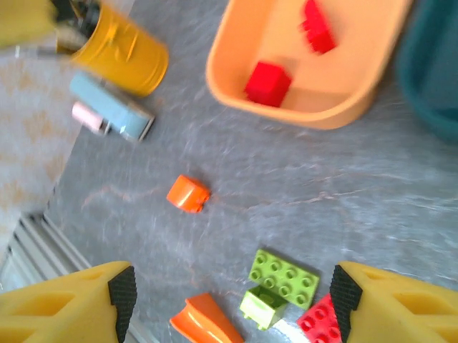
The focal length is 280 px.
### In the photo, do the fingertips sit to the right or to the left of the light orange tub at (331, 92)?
Left

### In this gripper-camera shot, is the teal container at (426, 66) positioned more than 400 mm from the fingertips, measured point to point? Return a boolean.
False

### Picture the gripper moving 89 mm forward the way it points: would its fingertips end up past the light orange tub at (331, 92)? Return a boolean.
False

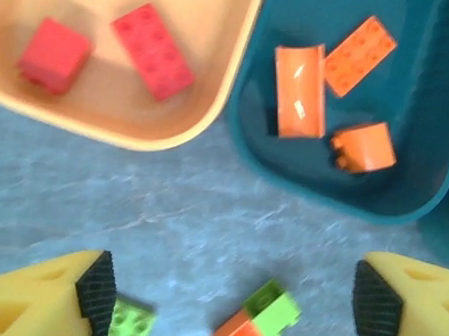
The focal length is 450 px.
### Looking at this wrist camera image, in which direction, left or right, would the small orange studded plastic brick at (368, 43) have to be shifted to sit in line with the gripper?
Left

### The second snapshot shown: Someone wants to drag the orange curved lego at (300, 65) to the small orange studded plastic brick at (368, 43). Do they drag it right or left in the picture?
Right

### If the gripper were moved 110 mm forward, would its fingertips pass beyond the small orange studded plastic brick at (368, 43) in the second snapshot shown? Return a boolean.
False

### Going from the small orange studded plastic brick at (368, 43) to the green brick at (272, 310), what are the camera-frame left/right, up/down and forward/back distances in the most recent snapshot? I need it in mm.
80 mm to the left, 191 mm down and 43 mm back

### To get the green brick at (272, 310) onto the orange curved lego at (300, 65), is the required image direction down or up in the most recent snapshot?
Up

